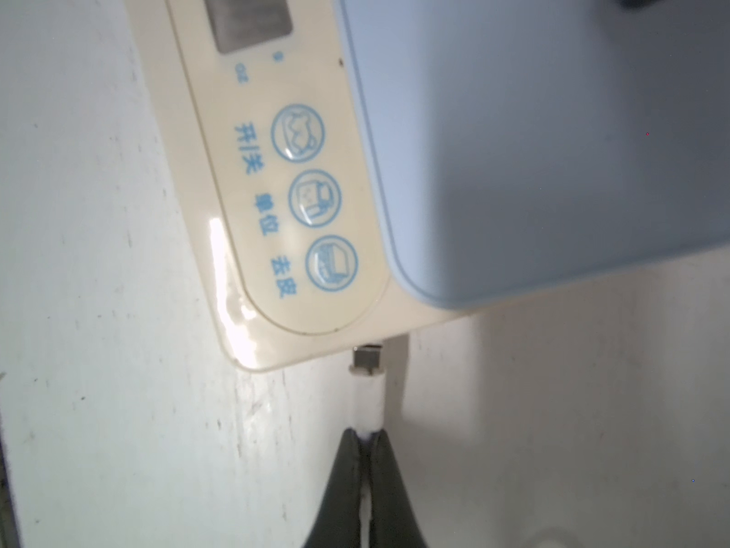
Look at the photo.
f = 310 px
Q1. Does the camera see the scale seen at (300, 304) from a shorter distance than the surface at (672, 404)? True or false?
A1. True

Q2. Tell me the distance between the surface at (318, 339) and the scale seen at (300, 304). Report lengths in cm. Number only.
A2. 1.0

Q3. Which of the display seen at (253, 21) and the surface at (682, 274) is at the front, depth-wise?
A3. display seen at (253, 21)

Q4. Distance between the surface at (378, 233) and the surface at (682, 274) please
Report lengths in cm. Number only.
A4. 9.7

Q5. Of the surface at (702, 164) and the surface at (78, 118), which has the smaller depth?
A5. surface at (702, 164)

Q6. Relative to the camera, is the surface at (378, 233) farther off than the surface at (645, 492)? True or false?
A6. False

